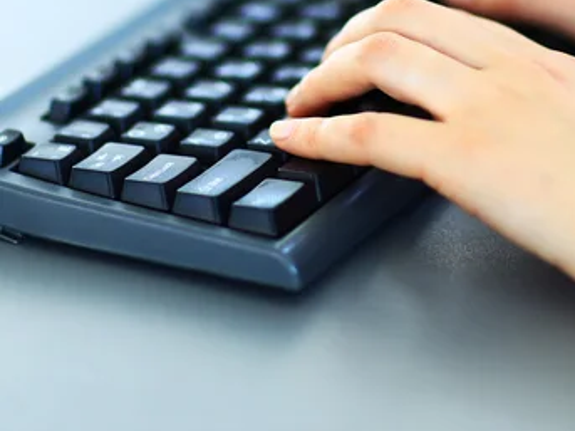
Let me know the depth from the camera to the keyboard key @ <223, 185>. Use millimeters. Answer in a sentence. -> The keyboard key @ <223, 185> appears at a camera distance of 546 millimeters.
